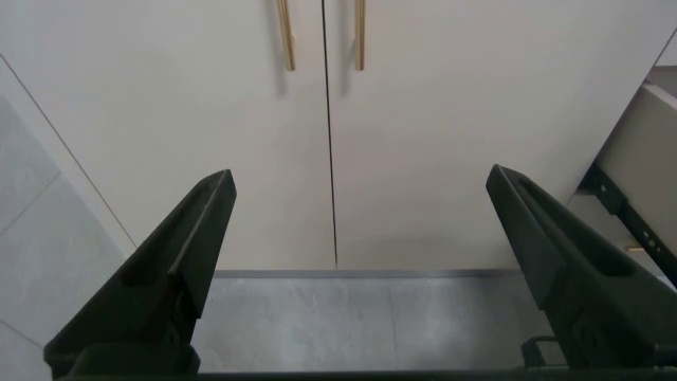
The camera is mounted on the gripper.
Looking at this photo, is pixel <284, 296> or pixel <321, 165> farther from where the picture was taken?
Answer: pixel <284, 296>
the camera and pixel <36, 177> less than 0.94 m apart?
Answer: yep
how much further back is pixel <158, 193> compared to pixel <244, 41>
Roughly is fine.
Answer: about 0.19 m
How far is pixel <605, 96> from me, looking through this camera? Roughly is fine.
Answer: about 0.47 m
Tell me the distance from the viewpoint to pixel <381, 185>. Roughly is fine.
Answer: about 0.59 m
